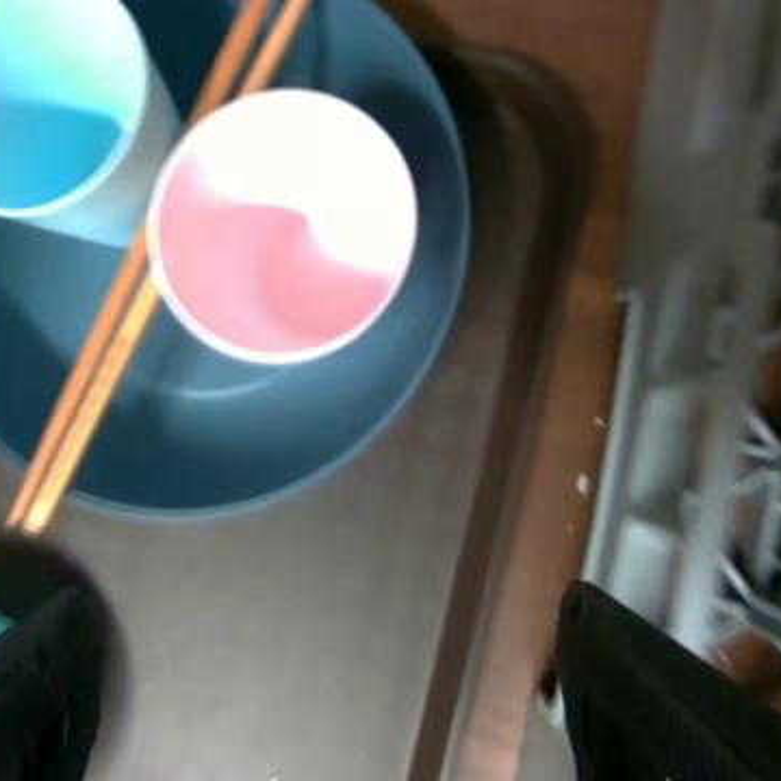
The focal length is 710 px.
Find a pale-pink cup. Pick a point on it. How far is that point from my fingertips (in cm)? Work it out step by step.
Where the fingertips would meet: pixel (310, 645), depth ≈ 9.5 cm
Pale-pink cup: pixel (283, 198), depth ≈ 24.3 cm
Forward = object depth - fingertip depth = 24.3 - 9.5 = 14.8 cm
Right of the fingertips ≈ -1.0 cm
Down from the fingertips ≈ -10.0 cm
Distance = √(forward² + right² + down²) = √(14.8² + (-1.0)² + (-10.0)²) = 17.9 cm
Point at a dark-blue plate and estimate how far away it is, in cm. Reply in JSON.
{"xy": [224, 432], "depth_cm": 27.8}
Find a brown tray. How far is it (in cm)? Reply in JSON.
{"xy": [298, 608], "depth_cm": 27.8}
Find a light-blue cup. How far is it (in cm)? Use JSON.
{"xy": [42, 118], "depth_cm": 25.5}
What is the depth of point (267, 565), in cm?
28.0
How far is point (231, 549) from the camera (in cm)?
28.3
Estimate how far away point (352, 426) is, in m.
0.24
